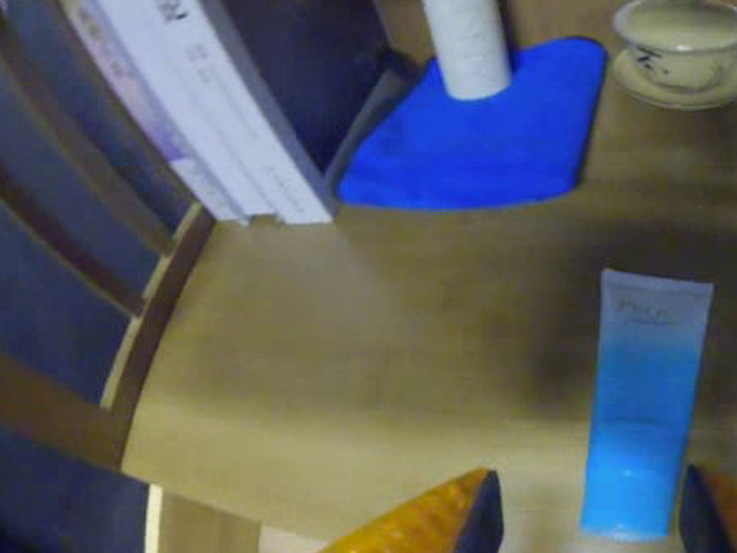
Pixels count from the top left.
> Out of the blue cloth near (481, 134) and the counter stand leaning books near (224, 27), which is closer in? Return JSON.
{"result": "counter stand leaning books"}
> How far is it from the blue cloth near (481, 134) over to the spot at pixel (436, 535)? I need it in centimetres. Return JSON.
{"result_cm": 24.5}
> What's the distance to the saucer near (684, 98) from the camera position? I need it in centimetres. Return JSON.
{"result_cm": 24.5}
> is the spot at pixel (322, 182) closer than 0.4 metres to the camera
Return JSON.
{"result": true}
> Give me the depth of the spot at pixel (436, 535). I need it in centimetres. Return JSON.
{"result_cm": 11.1}
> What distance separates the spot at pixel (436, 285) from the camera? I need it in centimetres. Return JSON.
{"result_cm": 25.6}
